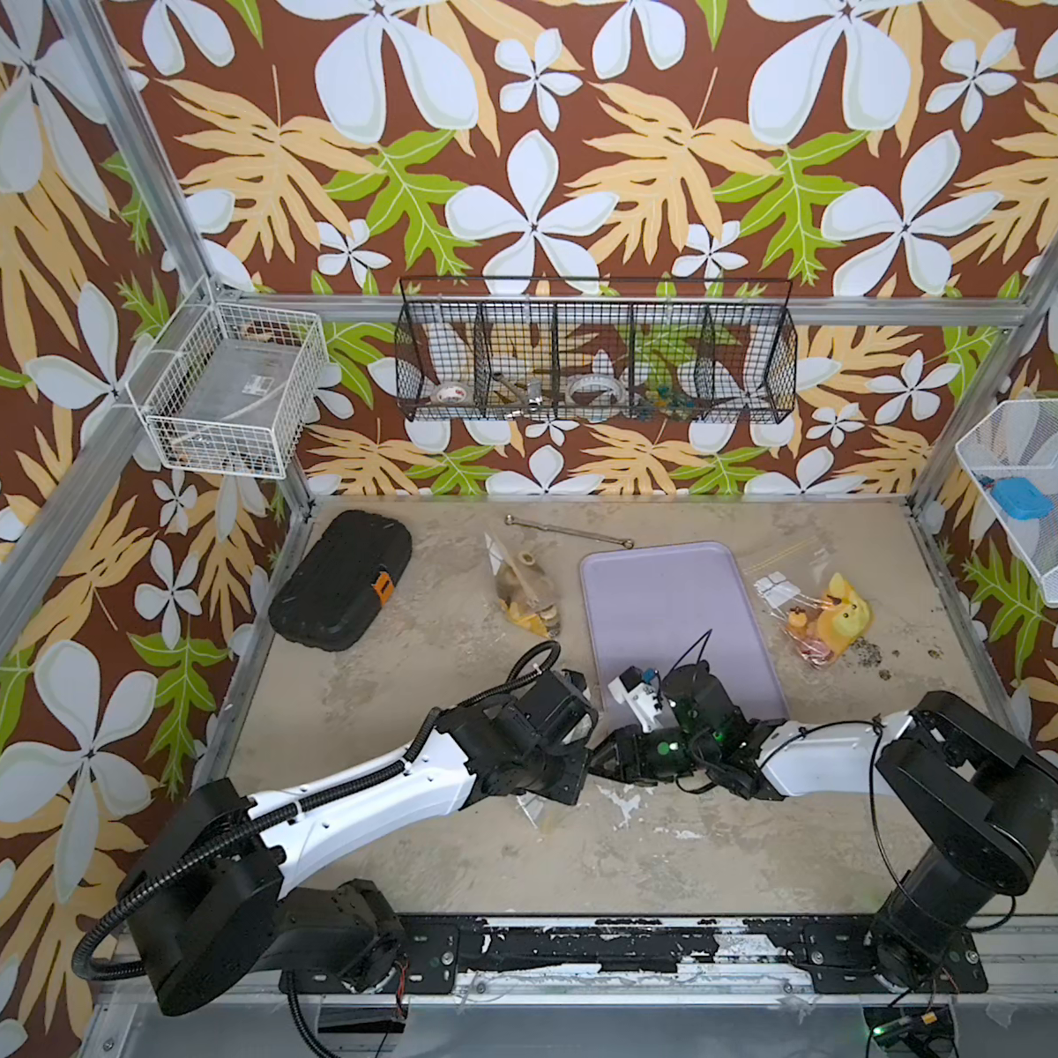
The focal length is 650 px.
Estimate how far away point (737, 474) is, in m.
1.23
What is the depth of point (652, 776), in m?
0.79
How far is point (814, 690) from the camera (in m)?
0.98
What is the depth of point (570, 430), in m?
1.16
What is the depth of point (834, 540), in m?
1.18
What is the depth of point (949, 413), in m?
1.12
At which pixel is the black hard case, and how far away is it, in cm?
(350, 570), 104.8 cm
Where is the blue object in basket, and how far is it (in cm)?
(1018, 497), 86.7 cm
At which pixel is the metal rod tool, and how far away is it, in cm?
(511, 519), 120.0 cm
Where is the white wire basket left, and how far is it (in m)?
(231, 388), 0.871 m
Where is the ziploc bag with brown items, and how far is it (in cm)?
(525, 589), 91.9 cm
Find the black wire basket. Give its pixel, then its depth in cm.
(559, 350), 99.0 cm
